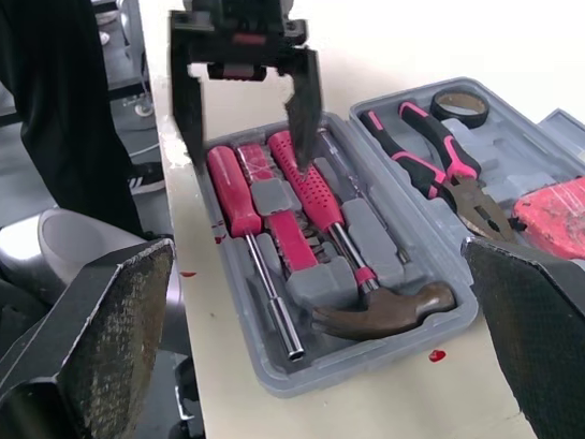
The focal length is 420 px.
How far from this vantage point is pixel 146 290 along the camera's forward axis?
8.2cm

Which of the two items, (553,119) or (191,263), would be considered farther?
(553,119)

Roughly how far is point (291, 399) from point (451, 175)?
18.1 cm

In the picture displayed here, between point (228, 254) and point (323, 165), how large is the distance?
4.11 inches

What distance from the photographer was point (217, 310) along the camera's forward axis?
249 millimetres

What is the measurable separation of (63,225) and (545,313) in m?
0.357

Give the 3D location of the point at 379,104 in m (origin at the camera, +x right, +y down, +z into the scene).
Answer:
(0.071, -0.094, 0.349)

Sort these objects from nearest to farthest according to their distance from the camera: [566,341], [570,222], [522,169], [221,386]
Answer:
[566,341]
[221,386]
[570,222]
[522,169]

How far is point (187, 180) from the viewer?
0.332 metres

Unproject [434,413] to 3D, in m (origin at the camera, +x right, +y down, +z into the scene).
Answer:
(0.069, 0.095, 0.203)

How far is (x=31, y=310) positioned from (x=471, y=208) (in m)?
0.307

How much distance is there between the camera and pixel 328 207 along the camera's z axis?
0.892 ft

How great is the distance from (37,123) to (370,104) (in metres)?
0.735

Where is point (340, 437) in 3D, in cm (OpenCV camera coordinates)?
(2.3, 10.4, 19.7)

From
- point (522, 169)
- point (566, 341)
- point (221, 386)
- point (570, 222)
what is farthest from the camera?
point (522, 169)

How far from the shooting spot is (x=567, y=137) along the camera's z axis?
31.5cm

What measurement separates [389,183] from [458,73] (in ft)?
0.663

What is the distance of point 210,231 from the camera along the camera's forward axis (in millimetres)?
293

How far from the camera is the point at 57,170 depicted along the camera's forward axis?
843mm

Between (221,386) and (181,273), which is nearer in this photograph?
(221,386)

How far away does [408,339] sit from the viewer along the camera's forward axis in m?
0.213

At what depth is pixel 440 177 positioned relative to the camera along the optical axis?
0.281m

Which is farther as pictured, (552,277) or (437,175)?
(437,175)
